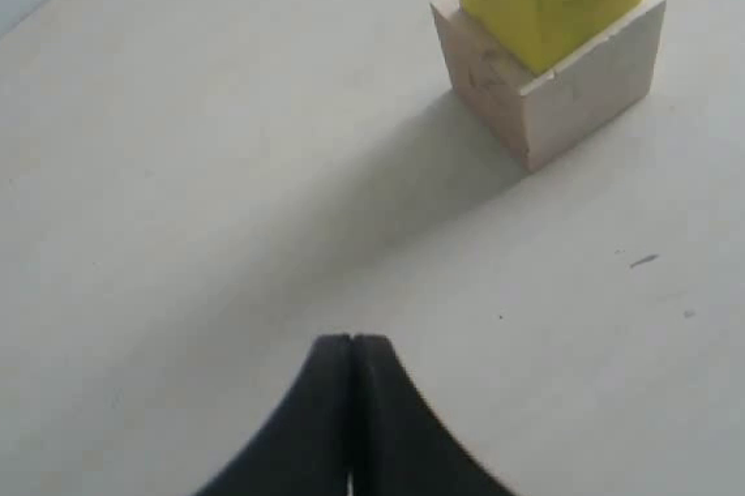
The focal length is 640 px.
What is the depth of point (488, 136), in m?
0.384
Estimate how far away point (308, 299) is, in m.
0.377
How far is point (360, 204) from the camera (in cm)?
39.3
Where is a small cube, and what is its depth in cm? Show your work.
Position in the image: (543, 114)
Opposite edges: (450, 78), (651, 78)
Size in pixels = 651 - 450 = 201 px
Actual size ~ 10.9 cm
Distance = focal length * actual size / size in pixels = 640 * 10.9 / 201 = 34.7 cm
